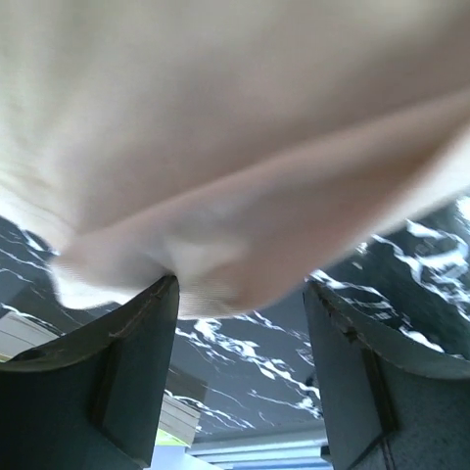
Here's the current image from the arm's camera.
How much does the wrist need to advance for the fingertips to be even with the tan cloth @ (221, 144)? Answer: about 36 mm
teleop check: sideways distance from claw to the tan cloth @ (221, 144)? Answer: left 7 mm
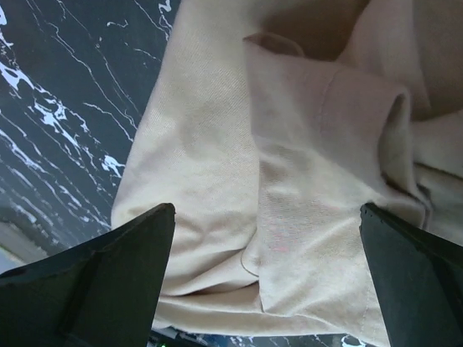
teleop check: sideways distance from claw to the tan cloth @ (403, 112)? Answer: right 41 mm
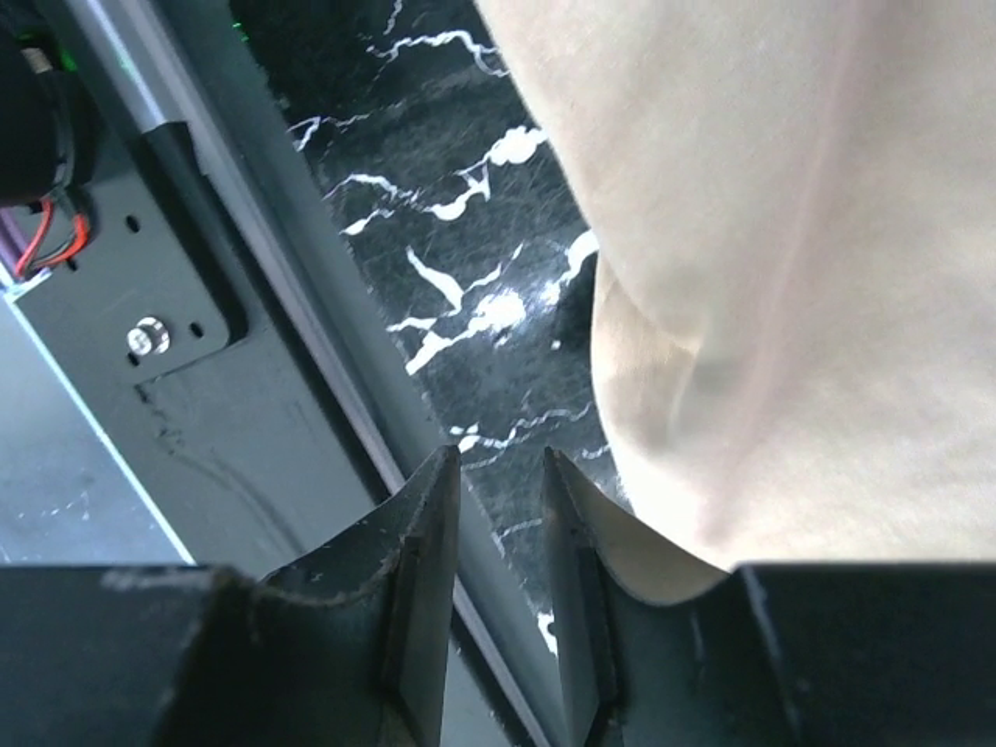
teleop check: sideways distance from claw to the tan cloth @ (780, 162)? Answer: right 66 mm
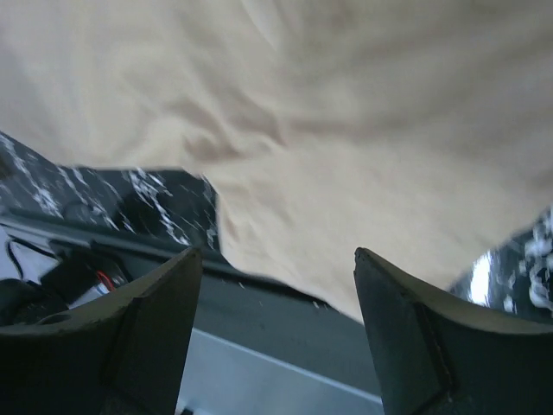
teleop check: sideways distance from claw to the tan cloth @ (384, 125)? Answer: right 60 mm
